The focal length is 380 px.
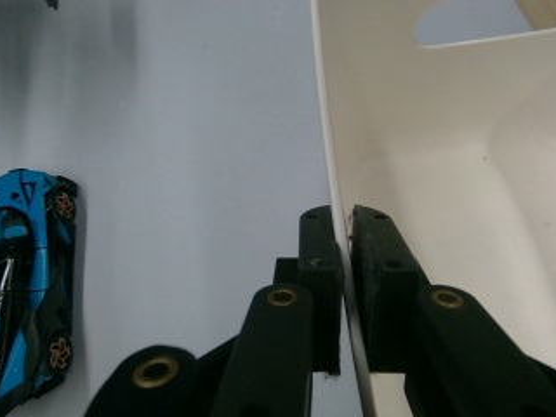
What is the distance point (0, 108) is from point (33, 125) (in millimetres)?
35

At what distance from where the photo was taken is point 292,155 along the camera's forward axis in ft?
0.852

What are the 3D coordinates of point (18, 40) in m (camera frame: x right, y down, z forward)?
(-0.216, -0.140, 0.328)

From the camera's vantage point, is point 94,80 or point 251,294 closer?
point 251,294

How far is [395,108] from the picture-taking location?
0.721 feet

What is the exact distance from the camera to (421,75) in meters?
0.200

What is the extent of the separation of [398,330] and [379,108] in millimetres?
171

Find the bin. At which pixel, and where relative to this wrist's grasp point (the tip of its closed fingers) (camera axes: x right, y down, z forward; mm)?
(490,242), offset (113, 14, 109)

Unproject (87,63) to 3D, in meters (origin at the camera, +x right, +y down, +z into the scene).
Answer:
(-0.151, -0.116, 0.311)

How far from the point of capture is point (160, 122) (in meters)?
0.282

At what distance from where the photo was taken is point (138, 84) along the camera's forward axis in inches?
11.72

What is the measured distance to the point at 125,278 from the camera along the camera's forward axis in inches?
9.45

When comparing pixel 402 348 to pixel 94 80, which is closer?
pixel 402 348

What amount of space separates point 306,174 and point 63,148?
0.177 m

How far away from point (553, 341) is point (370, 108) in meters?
0.166

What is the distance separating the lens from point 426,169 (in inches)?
9.53

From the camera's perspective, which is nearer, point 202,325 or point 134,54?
point 202,325

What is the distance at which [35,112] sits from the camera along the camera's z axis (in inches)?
11.70
